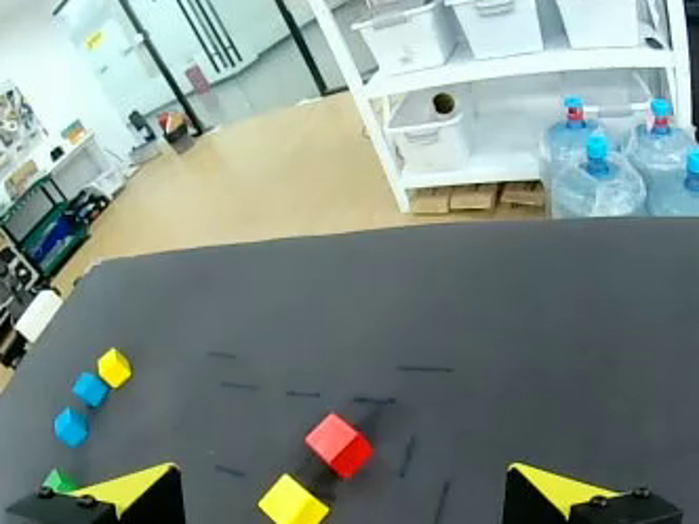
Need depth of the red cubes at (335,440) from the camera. 28 centimetres
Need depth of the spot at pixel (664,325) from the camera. 27 centimetres
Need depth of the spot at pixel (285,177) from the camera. 265 centimetres
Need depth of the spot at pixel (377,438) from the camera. 30 centimetres
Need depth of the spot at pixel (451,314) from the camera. 37 centimetres
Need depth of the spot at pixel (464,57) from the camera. 136 centimetres
